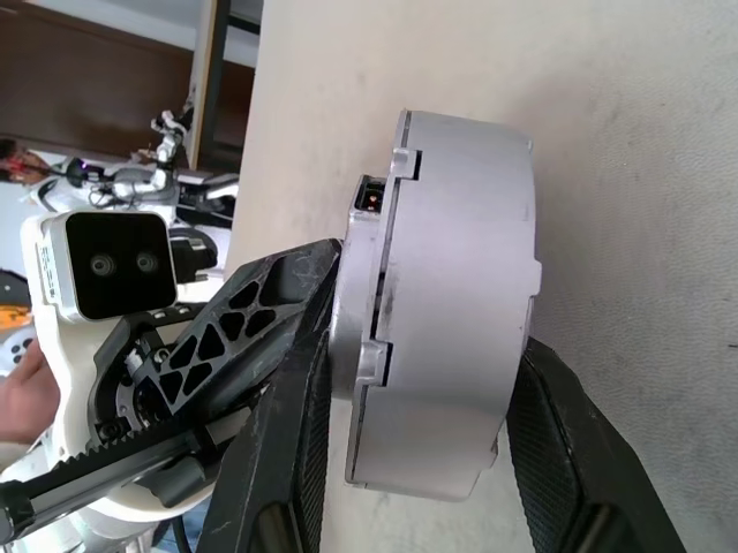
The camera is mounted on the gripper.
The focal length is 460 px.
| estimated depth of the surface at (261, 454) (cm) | 6.2 |
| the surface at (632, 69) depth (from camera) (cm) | 10.5 |
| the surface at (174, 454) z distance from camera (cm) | 12.6 |
